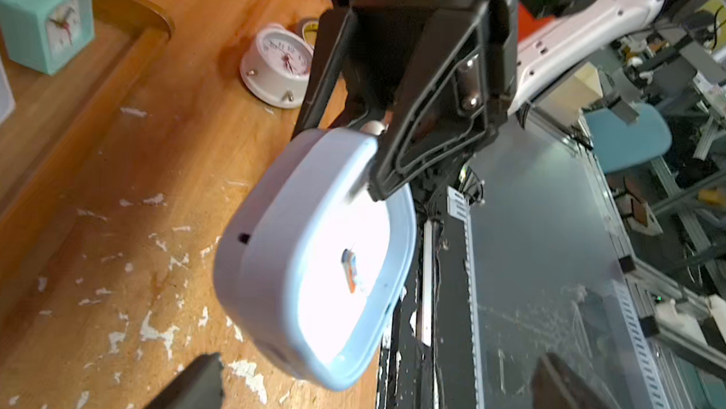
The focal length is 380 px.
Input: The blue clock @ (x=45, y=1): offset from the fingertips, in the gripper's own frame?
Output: 0.240 meters left / 0.054 meters up / 0.236 meters forward.
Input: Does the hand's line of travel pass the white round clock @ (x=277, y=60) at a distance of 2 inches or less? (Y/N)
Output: N.
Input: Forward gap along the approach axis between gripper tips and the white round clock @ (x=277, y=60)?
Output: Around 0.378 meters.
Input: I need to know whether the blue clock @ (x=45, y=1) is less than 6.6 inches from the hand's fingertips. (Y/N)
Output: N.
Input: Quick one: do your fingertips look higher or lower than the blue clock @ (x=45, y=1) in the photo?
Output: Lower.
